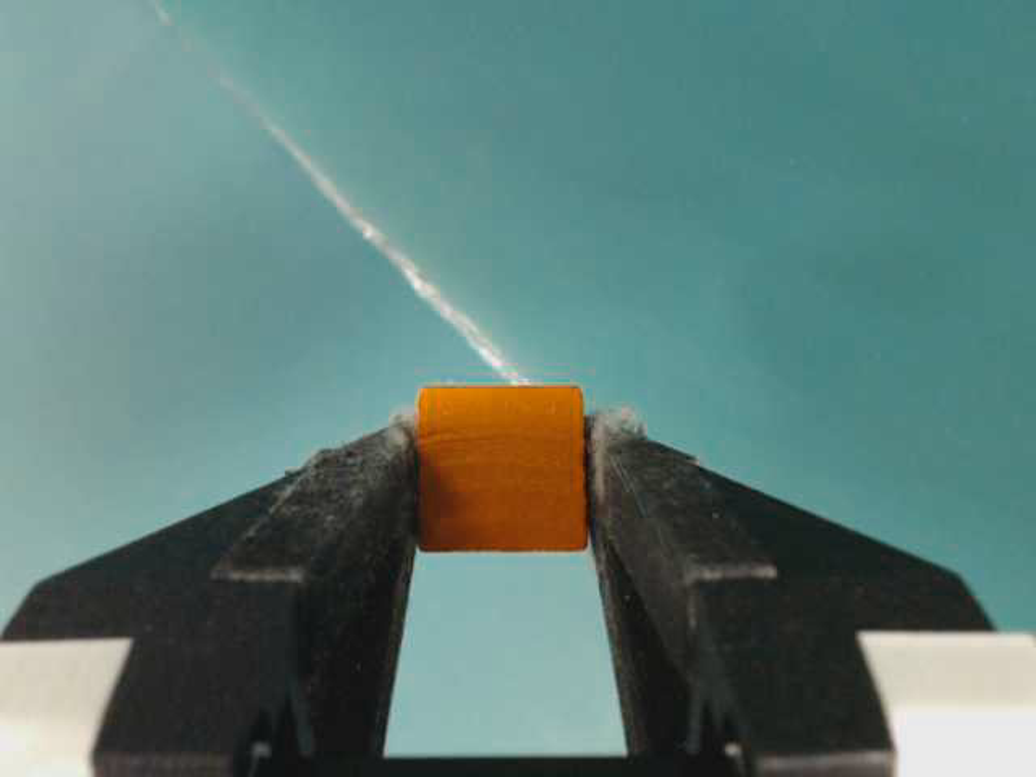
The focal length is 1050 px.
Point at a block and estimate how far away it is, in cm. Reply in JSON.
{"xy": [504, 467], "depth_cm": 14.1}
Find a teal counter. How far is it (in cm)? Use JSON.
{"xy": [777, 195], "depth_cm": 31.7}
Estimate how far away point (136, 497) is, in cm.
33.2
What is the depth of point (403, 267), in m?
0.343
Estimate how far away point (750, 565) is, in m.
0.094
